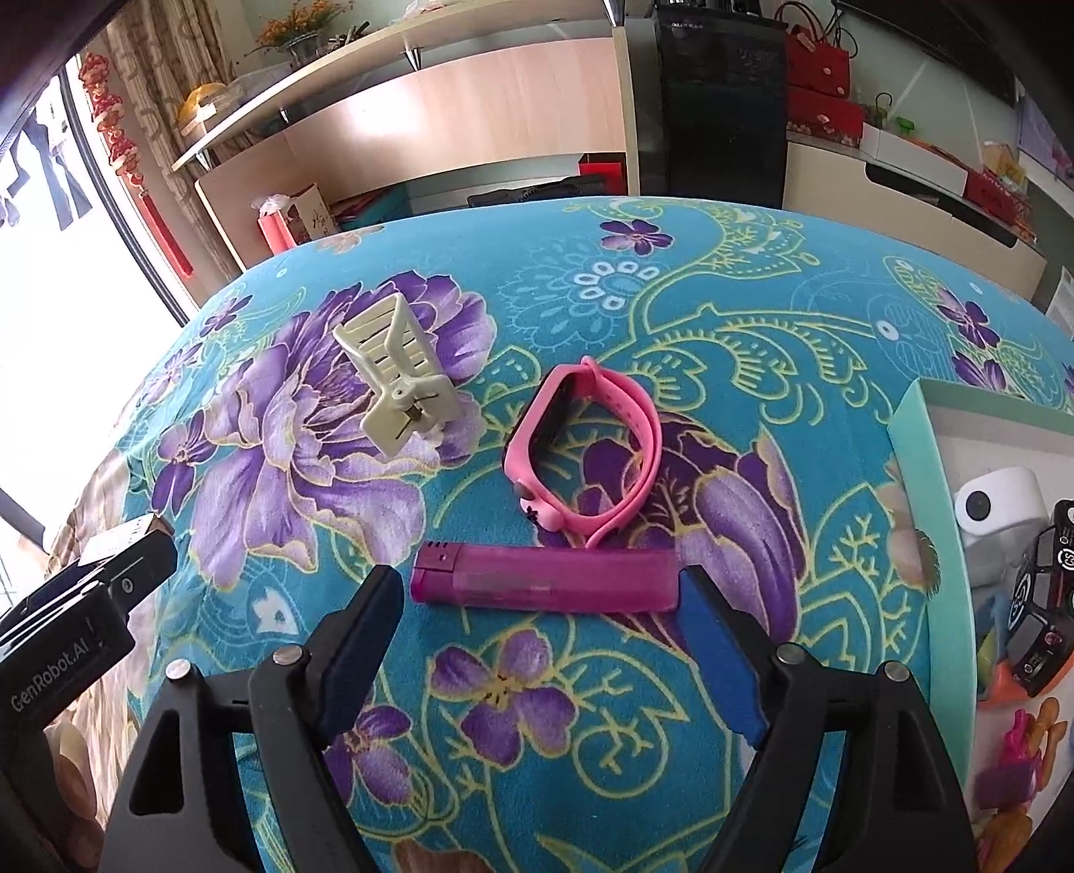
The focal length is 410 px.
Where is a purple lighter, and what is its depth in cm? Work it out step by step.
Position in the image: (501, 577)
Endpoints: (543, 610), (546, 547)
Apparent size = √((546 - 543)² + (610 - 547)²) = 63 px
Physical size ≈ 1.8 cm
Depth = focal length · physical size / apparent size = 410 · 1.8 / 63 = 11.7 cm
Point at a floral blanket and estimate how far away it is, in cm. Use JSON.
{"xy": [509, 741], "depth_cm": 9.4}
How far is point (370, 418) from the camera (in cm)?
12.8
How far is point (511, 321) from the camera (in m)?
0.189
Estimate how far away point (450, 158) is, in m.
1.045
